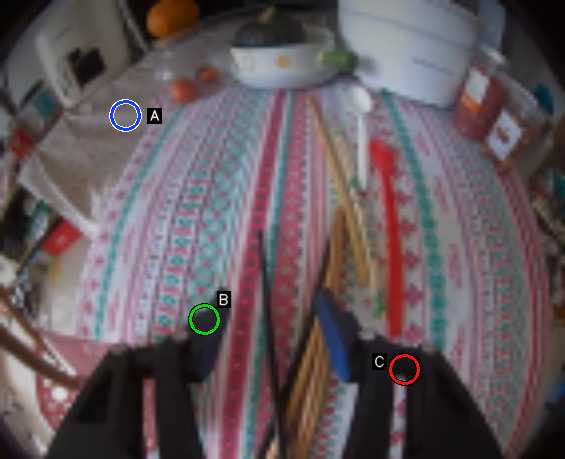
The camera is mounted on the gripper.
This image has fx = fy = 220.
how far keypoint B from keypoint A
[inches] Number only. 21.6
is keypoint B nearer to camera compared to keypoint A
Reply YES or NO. YES
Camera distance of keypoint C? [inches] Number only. 2.4
